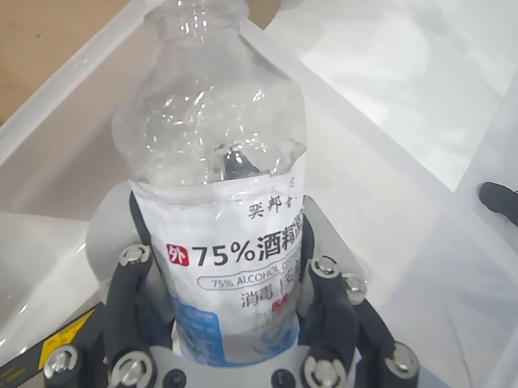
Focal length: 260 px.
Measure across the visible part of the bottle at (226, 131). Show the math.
Actual span ≈ 5.6 cm
Edge pixels: (128, 163), (304, 107)
Apparent span = √((304 − 128)² + (163 − 107)²) = 185 px
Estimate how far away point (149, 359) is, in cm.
6.0
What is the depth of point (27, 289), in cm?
16.0
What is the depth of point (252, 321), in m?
0.092
